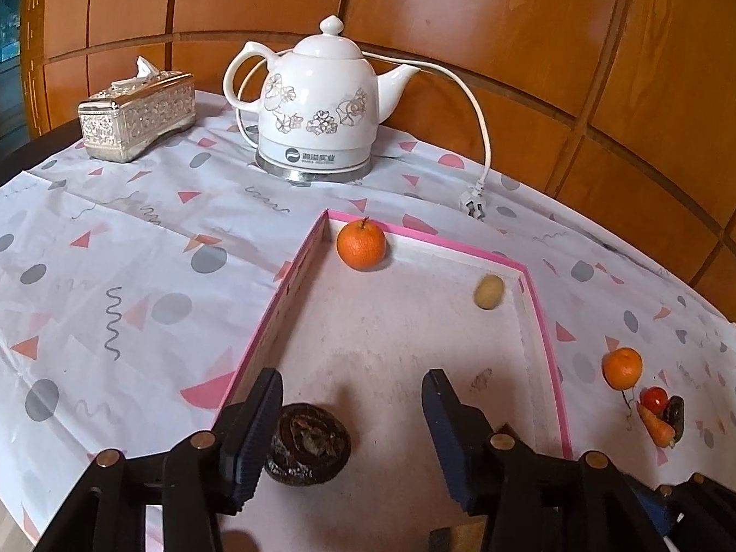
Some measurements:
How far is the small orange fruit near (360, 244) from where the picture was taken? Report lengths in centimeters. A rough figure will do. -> 25 cm
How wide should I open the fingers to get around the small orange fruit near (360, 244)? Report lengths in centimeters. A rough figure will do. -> 4 cm
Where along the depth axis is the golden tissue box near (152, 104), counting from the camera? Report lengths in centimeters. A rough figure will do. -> 36 cm
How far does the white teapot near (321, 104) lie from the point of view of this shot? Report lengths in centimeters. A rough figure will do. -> 31 cm
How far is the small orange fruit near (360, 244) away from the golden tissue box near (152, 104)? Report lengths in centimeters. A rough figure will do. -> 38 cm
